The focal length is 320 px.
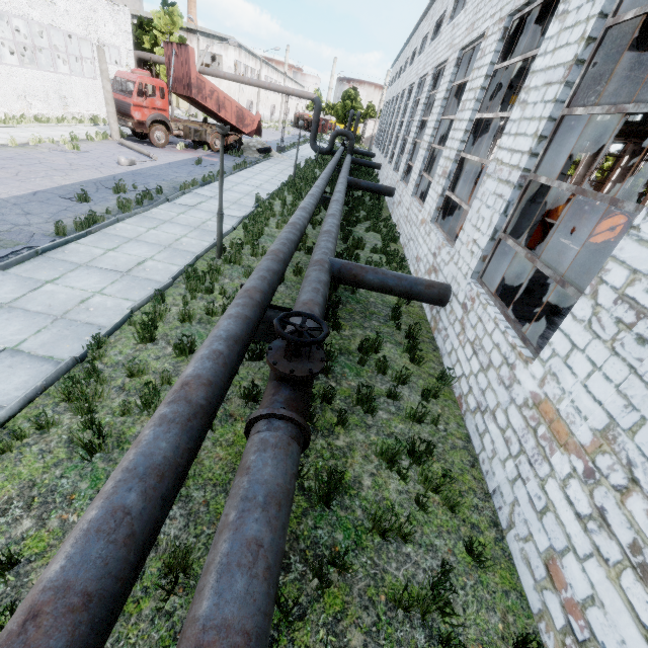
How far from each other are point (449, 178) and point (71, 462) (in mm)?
11008

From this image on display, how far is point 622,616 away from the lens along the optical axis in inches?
106

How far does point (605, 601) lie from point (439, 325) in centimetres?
563

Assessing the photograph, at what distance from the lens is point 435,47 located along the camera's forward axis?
53.6 feet

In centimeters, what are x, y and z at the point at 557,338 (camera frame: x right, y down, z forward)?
(292, 18, 406)

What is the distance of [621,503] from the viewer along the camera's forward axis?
114 inches

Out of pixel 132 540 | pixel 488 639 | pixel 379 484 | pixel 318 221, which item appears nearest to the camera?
pixel 132 540

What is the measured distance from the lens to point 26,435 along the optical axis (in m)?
4.00

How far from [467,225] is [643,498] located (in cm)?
621

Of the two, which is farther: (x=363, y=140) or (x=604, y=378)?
(x=363, y=140)

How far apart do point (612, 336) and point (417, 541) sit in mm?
3162

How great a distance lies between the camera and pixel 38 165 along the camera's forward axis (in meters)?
13.2

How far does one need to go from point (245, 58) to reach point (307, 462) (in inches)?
2542

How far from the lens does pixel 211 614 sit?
2.07 meters

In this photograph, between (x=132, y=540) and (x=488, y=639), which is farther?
(x=488, y=639)

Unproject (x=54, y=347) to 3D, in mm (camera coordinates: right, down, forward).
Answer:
(-4441, 392, 5332)

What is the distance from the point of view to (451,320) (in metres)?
7.33

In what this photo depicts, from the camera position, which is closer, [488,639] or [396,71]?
[488,639]

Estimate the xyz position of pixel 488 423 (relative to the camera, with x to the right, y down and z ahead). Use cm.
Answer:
(259, 157, 509)

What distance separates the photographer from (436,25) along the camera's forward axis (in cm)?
1800

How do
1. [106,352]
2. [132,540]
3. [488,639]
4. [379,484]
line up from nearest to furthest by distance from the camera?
[132,540] < [488,639] < [379,484] < [106,352]

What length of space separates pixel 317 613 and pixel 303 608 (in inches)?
5.8

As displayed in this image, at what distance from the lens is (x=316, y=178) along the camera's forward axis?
2336 cm
